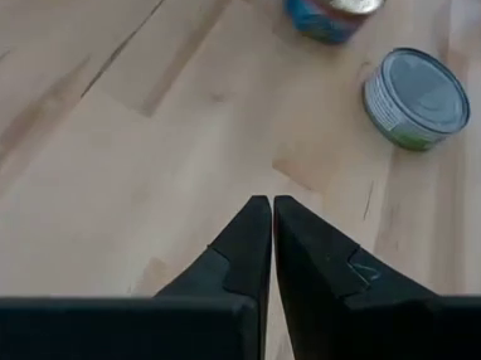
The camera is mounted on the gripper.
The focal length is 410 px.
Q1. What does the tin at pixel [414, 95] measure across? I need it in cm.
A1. About 7.7 cm.

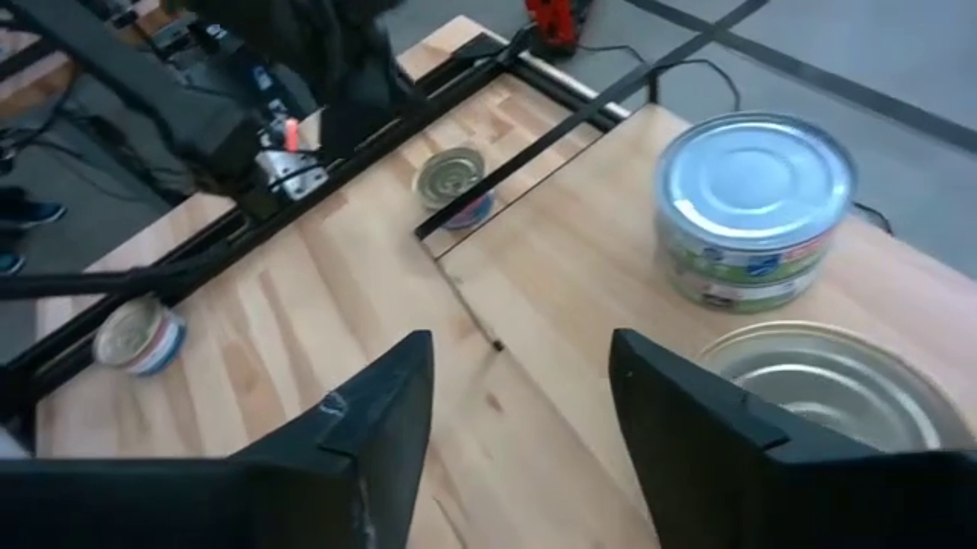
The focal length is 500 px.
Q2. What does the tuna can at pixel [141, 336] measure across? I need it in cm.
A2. About 9.0 cm.

